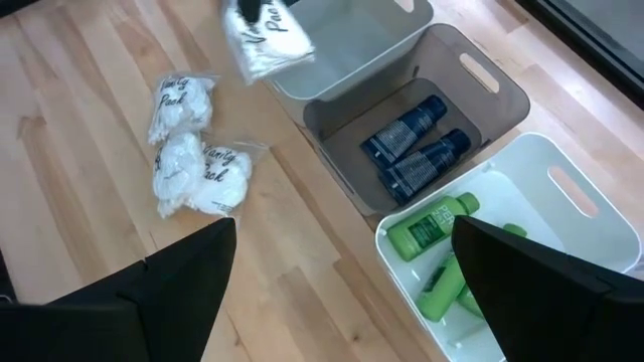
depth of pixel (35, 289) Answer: 357 millimetres
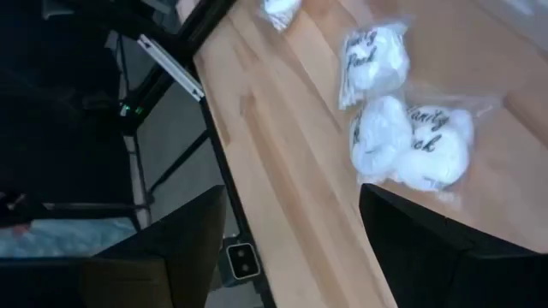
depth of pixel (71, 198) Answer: 2121 millimetres
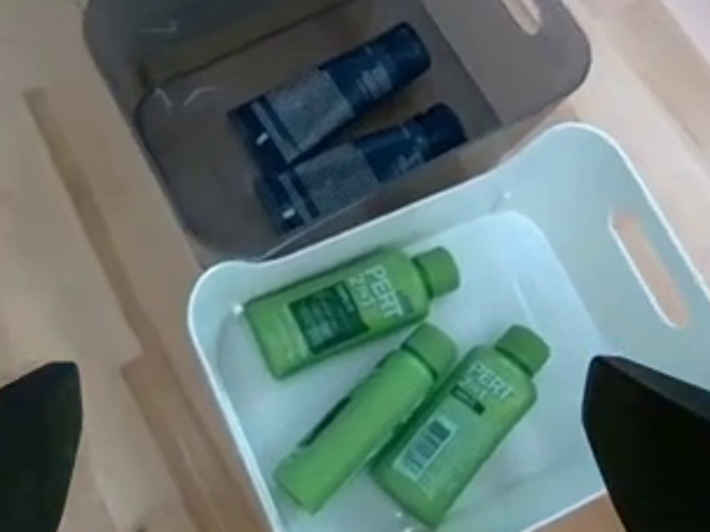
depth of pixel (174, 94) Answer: 399 millimetres
